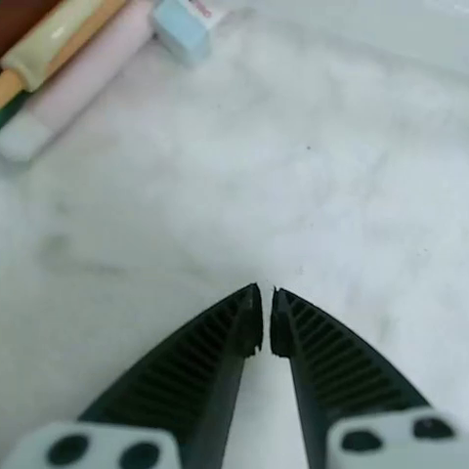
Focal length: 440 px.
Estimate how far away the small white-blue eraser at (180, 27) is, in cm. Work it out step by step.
Real size ≈ 1.7 cm
Opposite edges: (152, 17), (209, 38)
Size in the image = √((209 - 152)² + (38 - 17)²) = 61 px
Depth = focal length × real size / size in the image = 440 × 1.7 / 61 = 12.3 cm
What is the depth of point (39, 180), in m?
0.139
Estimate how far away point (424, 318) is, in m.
0.137
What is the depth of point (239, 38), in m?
0.146
